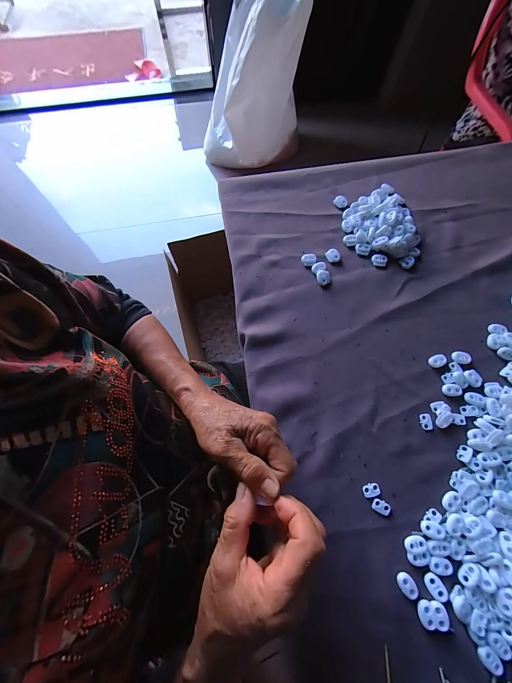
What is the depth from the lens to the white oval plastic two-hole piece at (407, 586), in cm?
25.9
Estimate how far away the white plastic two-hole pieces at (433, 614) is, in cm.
25.0
